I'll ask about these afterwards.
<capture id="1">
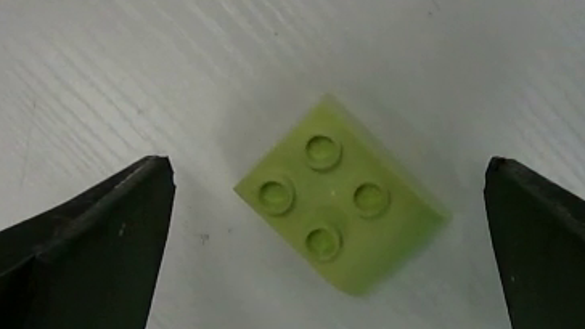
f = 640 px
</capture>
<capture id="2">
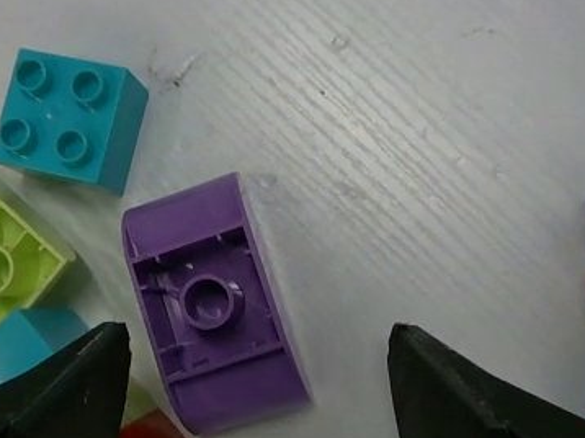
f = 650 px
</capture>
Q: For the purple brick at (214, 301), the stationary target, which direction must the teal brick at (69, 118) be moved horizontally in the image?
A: right
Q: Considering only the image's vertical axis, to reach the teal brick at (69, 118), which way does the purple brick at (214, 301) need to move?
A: up
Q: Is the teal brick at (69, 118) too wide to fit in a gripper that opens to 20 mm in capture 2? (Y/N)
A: Y
